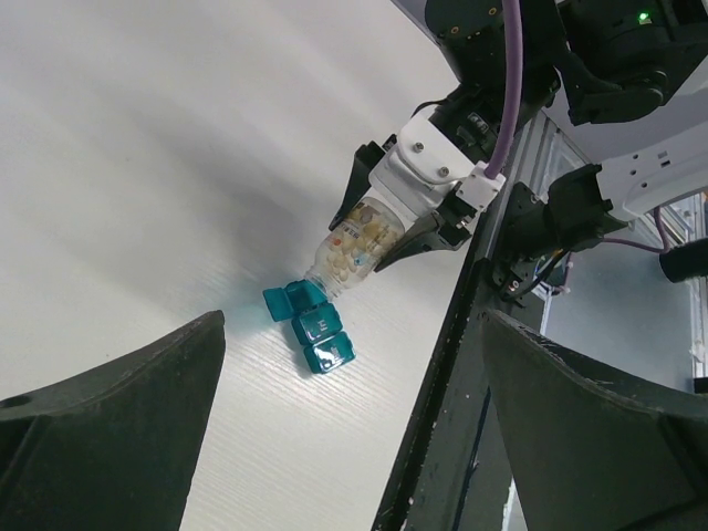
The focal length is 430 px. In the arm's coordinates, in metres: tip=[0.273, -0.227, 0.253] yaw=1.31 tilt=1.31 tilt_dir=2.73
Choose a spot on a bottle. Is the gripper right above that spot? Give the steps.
Bottle: pixel (352, 249)
Going straight down, the gripper lands at: (206, 393)
Gap right in the picture ≈ 0.090 m
Gap up in the picture ≈ 0.115 m
Picture right, in the arm's axes = (cos(yaw), sin(yaw)) = (cos(1.31), sin(1.31)) = (0.258, 0.966)
Picture up, in the arm's axes = (-sin(yaw), cos(yaw)) = (-0.966, 0.258)
Move = gap right · picture right + gap up · picture up = 0.090 · (0.258, 0.966) + 0.115 · (-0.966, 0.258) = (-0.088, 0.117) m
Goal = tip + move = (0.273, -0.227) + (-0.088, 0.117) = (0.185, -0.110) m
Distance to move = √((-0.088)² + 0.117²) = 0.146 m
Lined up (within 0.02 m)? 0.146 ≥ 0.02, so no
